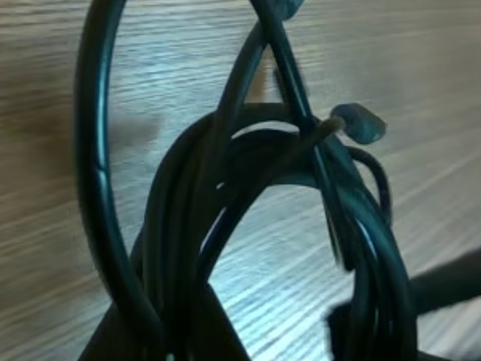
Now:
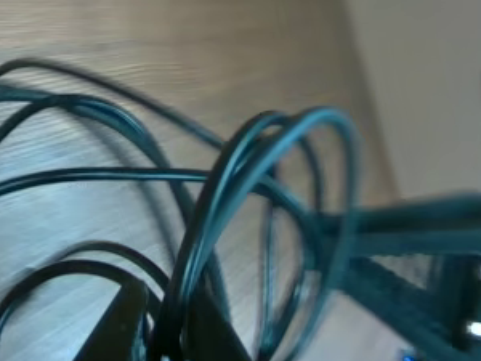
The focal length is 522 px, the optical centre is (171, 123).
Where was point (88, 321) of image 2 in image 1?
[232, 261]
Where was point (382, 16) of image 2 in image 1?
out of view
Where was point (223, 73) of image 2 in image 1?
out of view
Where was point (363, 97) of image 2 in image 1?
out of view
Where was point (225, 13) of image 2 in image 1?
out of view
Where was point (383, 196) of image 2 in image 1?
out of view
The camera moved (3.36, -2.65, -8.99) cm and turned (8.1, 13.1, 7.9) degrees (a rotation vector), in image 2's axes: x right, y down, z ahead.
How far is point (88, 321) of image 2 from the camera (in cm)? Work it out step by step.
Match in image 1: (232, 261)
Lens distortion: small
Corrected for the turn = (232, 261) rotated by (-8.1, -13.1, -7.9) degrees = (137, 341)
Parallax in x = 137 - 88 = 49 px
Pixels from centre = 137 - 171 = -34 px
Depth = (focal length * move right - pixels from centre * move ahead) / parallax = (522 * 3.36 - (-34) * (-8.99)) / 49 = (1753.92 - 305.66) / 49 = 1448.26 / 49 = 29.6 cm
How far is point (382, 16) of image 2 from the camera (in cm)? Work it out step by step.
Match in image 1: out of view, so can't triangulate
Estimated depth ~ 78.5 cm
